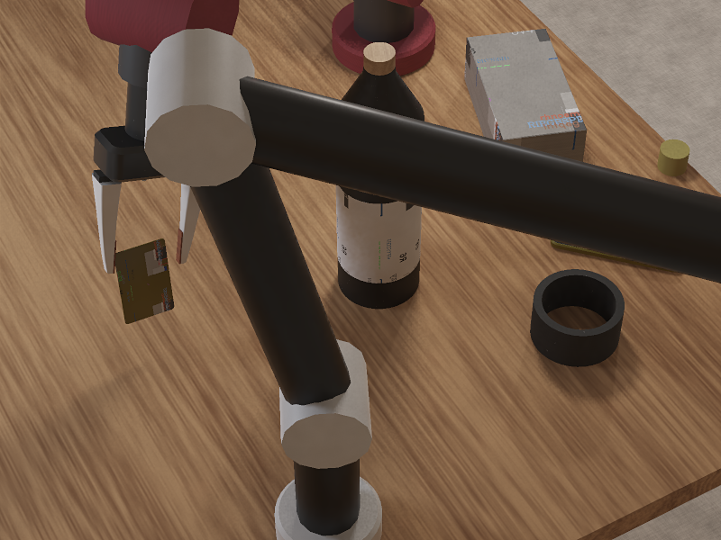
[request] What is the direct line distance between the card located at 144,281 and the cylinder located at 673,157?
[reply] approx. 0.63 meters
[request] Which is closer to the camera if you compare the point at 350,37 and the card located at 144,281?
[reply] the card located at 144,281
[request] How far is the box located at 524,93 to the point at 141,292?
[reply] approx. 0.52 meters
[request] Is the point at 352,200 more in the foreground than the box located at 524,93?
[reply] yes
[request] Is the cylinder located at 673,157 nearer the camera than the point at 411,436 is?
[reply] no
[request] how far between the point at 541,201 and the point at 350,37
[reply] approx. 0.91 meters
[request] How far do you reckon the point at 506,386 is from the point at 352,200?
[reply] approx. 0.25 meters
